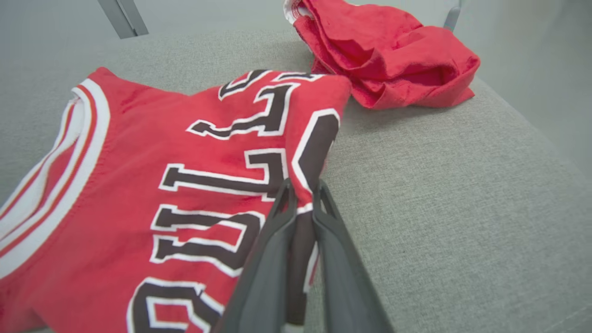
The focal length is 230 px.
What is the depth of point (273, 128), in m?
0.105
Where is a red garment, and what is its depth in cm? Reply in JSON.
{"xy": [408, 65], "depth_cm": 16.8}
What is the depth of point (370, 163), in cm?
16.5
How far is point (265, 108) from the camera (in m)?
0.108
